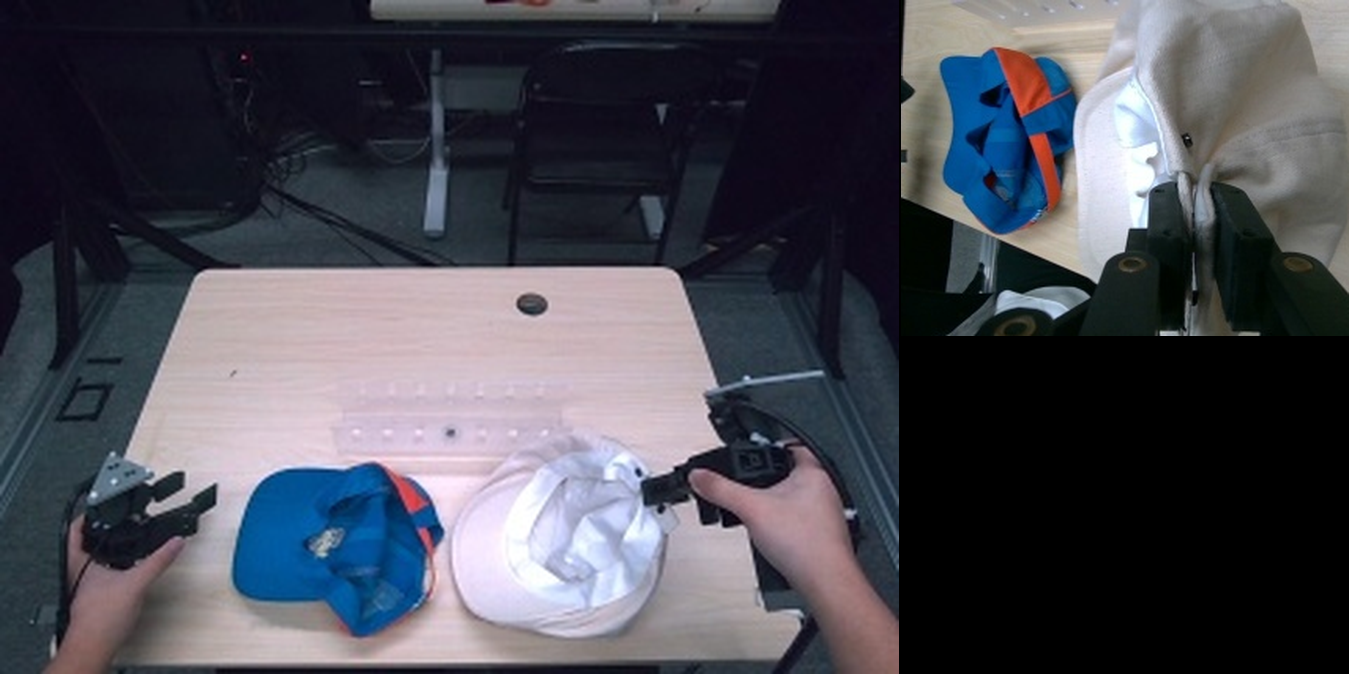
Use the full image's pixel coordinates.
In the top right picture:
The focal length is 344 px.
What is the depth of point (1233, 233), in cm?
7.7
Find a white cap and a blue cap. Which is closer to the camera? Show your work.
White cap: pixel (1240, 102), depth ≈ 12.3 cm
Blue cap: pixel (1009, 130), depth ≈ 34.3 cm
Depths: 12.3 < 34.3
Closer to the camera: white cap
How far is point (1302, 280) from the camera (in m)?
0.067
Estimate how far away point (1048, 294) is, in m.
0.456
